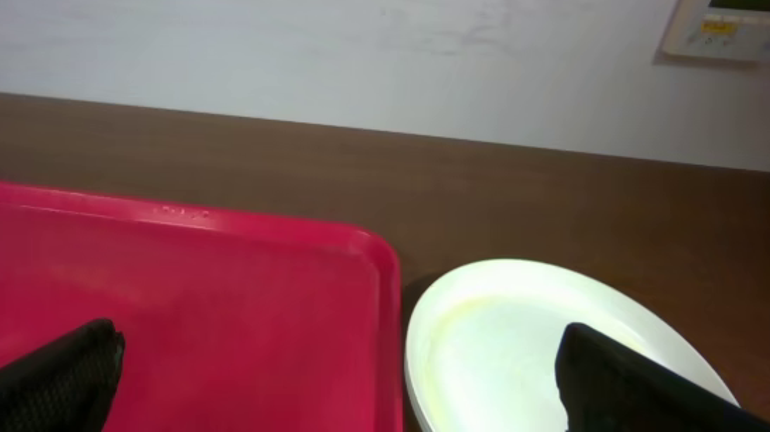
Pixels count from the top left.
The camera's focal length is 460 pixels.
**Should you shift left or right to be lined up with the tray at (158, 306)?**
Looks like left.

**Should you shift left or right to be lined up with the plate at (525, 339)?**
Looks like right.

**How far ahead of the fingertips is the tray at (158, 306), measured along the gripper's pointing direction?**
Around 0.181 m forward.

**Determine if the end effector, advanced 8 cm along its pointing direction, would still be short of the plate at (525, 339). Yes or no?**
Yes.

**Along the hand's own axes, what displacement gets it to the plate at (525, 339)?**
It's 0.128 m right, 0.160 m down and 0.166 m forward in the gripper's frame.

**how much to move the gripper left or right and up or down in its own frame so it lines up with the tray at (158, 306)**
The sideways and vertical offset from the gripper's axis to the tray at (158, 306) is 0.127 m left and 0.145 m down.

